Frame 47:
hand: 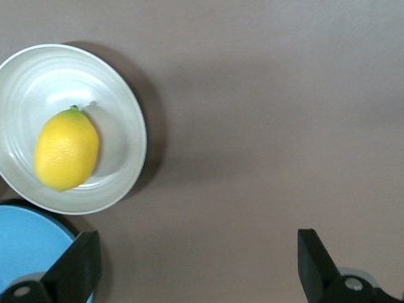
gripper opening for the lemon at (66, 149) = 76 millimetres
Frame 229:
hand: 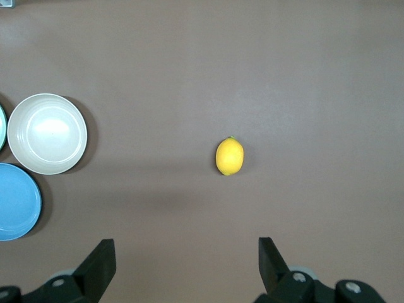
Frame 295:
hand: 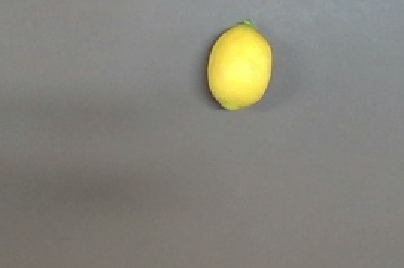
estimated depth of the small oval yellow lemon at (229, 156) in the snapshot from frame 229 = 551 millimetres
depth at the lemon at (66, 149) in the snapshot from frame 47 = 340 millimetres
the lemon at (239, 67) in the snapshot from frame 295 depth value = 568 millimetres
